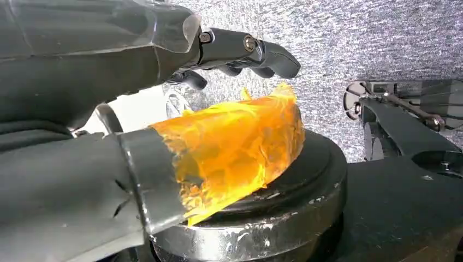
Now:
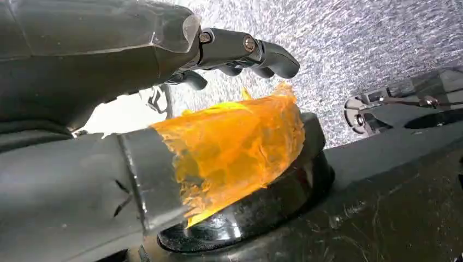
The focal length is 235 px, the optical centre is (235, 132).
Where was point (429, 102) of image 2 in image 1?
[436, 122]
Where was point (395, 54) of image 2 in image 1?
[417, 50]
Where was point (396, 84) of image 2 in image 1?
[405, 82]
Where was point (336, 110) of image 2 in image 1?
[336, 89]
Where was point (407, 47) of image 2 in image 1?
[432, 46]
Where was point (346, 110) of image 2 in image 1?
[346, 92]
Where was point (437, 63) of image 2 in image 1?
[454, 72]
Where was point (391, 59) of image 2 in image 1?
[411, 53]
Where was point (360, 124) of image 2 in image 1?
[356, 112]
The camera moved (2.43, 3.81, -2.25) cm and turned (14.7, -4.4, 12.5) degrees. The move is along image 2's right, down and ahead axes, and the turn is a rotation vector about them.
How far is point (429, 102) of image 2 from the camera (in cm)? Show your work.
Same point in image 1: (436, 122)
Lens distortion: small
Without the rotation = (436, 122) rotated by (-14.7, 4.4, -12.5) degrees = (468, 135)
Disparity in x = 468 - 429 = 39 px
Pixels from centre = 468 - 235 = 233 px
Depth = (focal length * move right - pixels from centre * move ahead) / disparity = (235 * 2.43 - 233 * (-2.25)) / 39 = (571.05 - (-524.25)) / 39 = 1095.3 / 39 = 28.1 cm
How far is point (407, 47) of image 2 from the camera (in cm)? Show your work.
Same point in image 1: (432, 46)
Lens distortion: small
Without the rotation = (432, 46) rotated by (-14.7, 4.4, -12.5) degrees = (430, 65)
Disparity in x = 430 - 407 = 23 px
Pixels from centre = 430 - 235 = 195 px
Depth = (focal length * move right - pixels from centre * move ahead) / disparity = (235 * 2.43 - 195 * (-2.25)) / 23 = (571.05 - (-438.75)) / 23 = 1009.8 / 23 = 43.9 cm
